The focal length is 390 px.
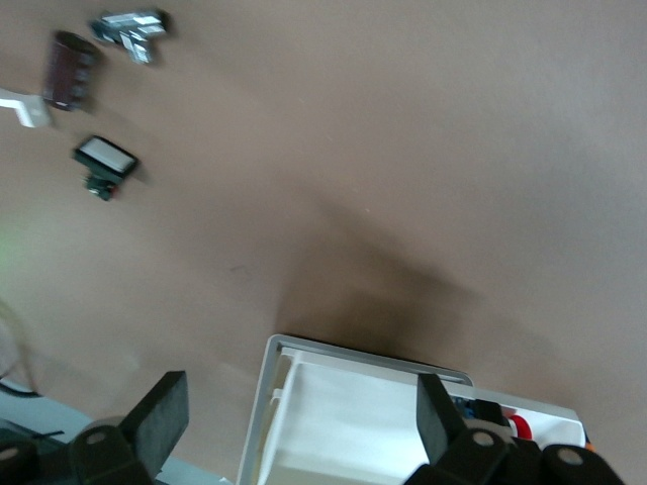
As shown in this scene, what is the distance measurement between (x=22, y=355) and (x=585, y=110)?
82.6 centimetres

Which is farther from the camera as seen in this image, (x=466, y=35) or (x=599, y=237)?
(x=599, y=237)

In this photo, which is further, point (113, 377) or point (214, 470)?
point (214, 470)

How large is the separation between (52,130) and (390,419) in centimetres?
44.0

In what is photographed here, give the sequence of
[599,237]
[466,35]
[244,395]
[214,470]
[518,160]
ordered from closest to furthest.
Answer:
[466,35] < [518,160] < [599,237] < [244,395] < [214,470]

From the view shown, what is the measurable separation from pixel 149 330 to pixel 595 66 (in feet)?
1.954

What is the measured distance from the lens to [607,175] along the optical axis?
1.182 feet

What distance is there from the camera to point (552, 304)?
0.455 meters

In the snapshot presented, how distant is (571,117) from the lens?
1.099ft

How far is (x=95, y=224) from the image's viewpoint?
459mm

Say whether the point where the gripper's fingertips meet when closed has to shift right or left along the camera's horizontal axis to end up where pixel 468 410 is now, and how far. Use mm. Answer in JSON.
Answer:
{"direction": "right", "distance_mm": 126}

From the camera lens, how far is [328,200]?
1.336ft

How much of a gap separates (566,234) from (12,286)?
69.9 cm

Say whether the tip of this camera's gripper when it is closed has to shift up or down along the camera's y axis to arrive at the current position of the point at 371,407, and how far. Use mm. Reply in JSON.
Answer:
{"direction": "down", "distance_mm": 83}

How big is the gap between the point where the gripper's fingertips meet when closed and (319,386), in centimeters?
17.7

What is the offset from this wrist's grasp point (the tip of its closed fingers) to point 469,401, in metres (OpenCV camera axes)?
(0.126, 0.063, 0.151)

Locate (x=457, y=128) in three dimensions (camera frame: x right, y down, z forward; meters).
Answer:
(0.118, -0.106, 0.351)

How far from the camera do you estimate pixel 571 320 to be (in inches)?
18.35

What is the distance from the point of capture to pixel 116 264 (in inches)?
19.34

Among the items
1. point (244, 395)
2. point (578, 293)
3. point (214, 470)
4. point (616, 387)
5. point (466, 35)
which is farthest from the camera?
point (214, 470)

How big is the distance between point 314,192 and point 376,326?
0.205 meters

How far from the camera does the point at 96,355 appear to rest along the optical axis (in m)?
0.608

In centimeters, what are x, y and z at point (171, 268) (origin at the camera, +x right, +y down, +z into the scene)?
(-19.3, 2.7, 48.6)

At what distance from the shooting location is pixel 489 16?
300 millimetres

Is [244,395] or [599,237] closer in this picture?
[599,237]

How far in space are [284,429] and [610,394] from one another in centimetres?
46.2

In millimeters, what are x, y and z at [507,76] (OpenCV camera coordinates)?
(150, -141, 322)
